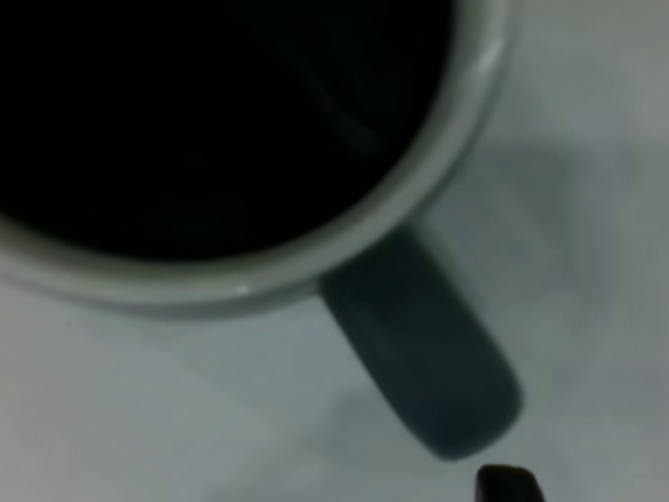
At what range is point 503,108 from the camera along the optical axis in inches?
7.99

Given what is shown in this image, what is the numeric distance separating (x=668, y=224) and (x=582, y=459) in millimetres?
58

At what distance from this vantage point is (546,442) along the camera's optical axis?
0.682 ft

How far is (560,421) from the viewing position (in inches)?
8.19

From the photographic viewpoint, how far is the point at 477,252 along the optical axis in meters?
0.203

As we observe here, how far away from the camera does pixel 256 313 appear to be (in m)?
0.198

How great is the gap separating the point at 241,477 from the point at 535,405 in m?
0.069

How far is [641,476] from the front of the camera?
21.1cm

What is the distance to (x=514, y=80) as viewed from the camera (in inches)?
7.98

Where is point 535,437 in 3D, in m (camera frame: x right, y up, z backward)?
(0.047, -0.043, -0.208)

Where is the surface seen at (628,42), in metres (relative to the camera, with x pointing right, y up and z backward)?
(0.067, 0.047, -0.206)

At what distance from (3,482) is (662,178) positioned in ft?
0.529

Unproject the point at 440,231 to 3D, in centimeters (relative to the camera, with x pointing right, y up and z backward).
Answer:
(2.4, 0.4, -20.1)

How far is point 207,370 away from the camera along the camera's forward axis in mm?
198

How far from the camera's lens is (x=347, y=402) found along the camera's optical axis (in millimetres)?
202

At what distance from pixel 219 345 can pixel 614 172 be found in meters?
0.098

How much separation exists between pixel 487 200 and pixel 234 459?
8.1 cm

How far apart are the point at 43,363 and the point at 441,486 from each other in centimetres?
9.3
